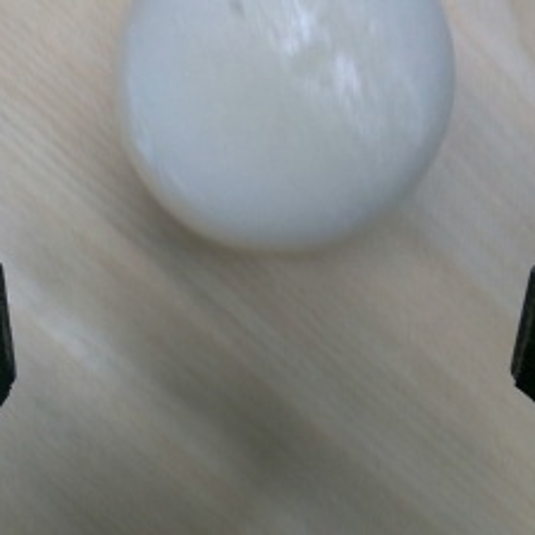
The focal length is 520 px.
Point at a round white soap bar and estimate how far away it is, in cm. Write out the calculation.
Position in the image: (285, 75)
Edge pixels: (120, 106), (450, 106)
Size in the image = 450 - 120 = 330 px
True size ≈ 6.2 cm
Distance = focal length · true size / size in the image = 520 · 6.2 / 330 = 9.8 cm
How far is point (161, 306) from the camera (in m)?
0.129
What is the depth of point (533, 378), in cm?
8.4
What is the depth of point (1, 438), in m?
0.128
